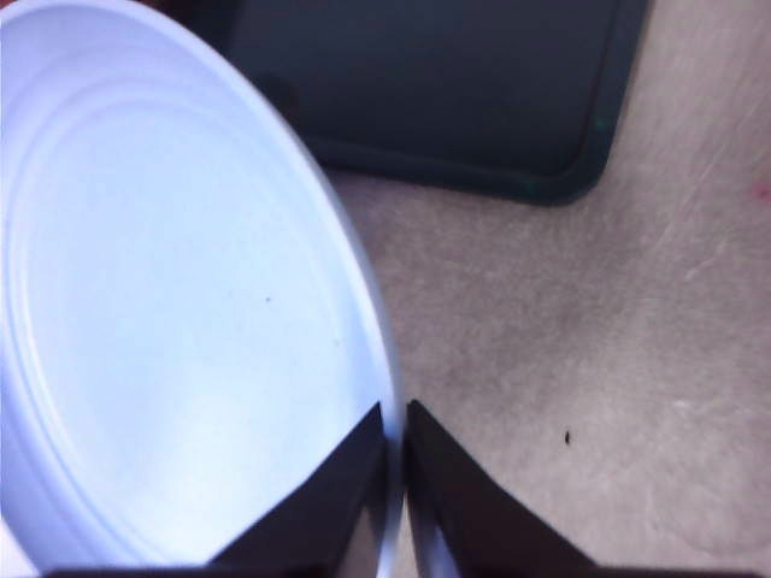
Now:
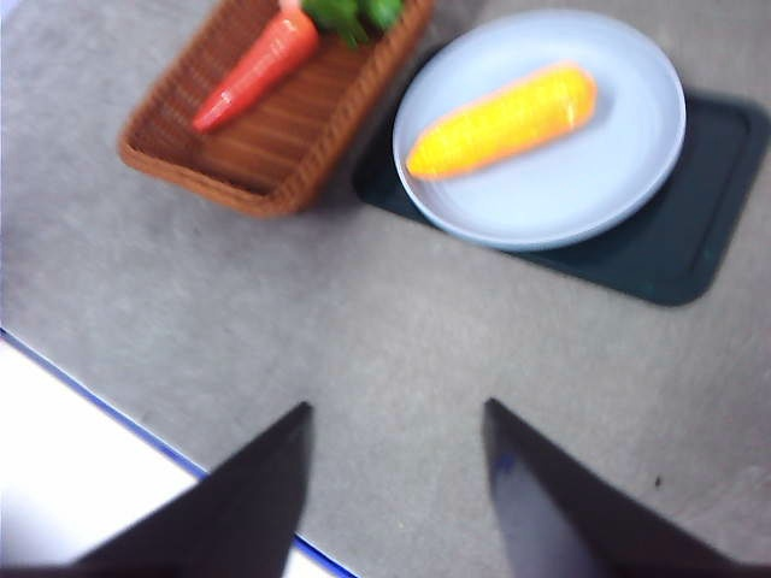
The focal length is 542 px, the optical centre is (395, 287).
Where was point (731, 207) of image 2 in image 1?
[626, 45]
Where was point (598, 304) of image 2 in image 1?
[470, 219]
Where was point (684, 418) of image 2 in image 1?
[591, 352]
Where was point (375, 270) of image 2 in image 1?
hidden
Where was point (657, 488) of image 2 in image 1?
[567, 446]
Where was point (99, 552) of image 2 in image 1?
on the gripper
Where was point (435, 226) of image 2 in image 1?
hidden
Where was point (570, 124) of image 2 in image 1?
out of view
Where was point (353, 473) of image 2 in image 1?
hidden
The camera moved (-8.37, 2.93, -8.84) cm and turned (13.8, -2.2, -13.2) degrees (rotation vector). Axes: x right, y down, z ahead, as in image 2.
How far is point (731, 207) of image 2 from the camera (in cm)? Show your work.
Same point in image 1: (626, 45)
Lens distortion: small
Without the rotation = (626, 45) rotated by (-13.8, 2.2, 13.2) degrees = (668, 242)
Parallax in x = 668 − 731 = -63 px
Pixels from centre = 668 − 395 = 273 px
Depth = (focal length × move right − pixels from centre × move ahead) ÷ parallax = (542 × (-8.37) − 273 × (-8.84)) ÷ (-63) = (-4536.54 − (-2413.32)) ÷ (-63) = -2123.22 ÷ (-63) = 33.7 cm
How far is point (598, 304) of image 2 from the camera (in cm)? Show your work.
Same point in image 1: (470, 219)
Lens distortion: small
Without the rotation = (470, 219) rotated by (-13.8, 2.2, 13.2) degrees = (490, 371)
Parallax in x = 490 − 598 = -108 px
Pixels from centre = 490 − 395 = 95 px
Depth = (focal length × move right − pixels from centre × move ahead) ÷ parallax = (542 × (-8.37) − 95 × (-8.84)) ÷ (-108) = (-4536.54 − (-839.8)) ÷ (-108) = -3696.74 ÷ (-108) = 34.2 cm
